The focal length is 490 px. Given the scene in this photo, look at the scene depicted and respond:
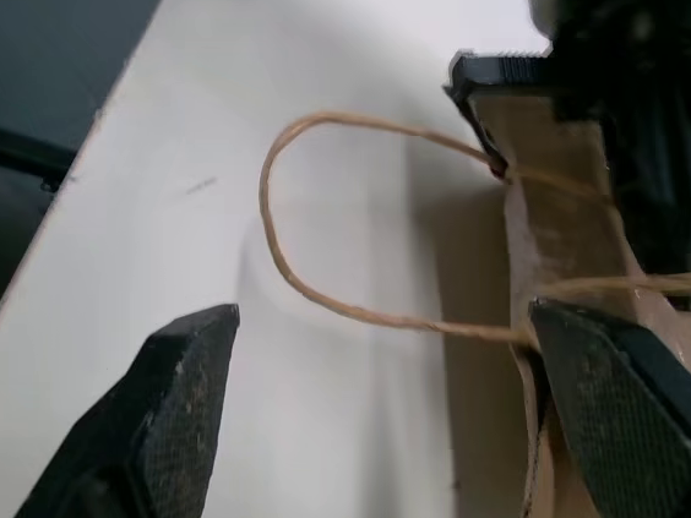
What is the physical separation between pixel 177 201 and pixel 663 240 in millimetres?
157

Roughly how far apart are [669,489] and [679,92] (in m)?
0.114

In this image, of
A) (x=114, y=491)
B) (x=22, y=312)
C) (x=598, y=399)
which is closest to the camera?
(x=114, y=491)

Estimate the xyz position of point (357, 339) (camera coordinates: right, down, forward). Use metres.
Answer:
(0.004, 0.031, 0.182)

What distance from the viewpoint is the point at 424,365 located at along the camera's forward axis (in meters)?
0.190

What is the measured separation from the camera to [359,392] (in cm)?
17.3

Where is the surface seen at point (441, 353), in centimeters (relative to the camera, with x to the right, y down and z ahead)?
(3.9, 3.8, 19.6)

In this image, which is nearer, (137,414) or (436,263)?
(137,414)

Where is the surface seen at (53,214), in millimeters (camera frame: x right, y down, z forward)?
(-97, -15, 157)

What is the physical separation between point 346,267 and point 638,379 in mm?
135

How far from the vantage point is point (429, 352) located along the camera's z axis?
0.637ft

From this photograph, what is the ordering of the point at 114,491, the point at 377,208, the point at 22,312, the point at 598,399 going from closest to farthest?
1. the point at 114,491
2. the point at 598,399
3. the point at 22,312
4. the point at 377,208

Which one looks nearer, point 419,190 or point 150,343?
point 150,343

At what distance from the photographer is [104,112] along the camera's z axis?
18.6cm

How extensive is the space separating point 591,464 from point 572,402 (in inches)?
0.42

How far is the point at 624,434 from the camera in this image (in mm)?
69

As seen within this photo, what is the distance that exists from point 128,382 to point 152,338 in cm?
1.0

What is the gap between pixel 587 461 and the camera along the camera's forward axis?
78 millimetres

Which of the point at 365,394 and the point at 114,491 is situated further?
the point at 365,394

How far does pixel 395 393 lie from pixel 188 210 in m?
0.103

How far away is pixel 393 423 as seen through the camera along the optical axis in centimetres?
17.4

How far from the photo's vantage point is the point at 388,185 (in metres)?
0.229

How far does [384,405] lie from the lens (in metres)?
0.175
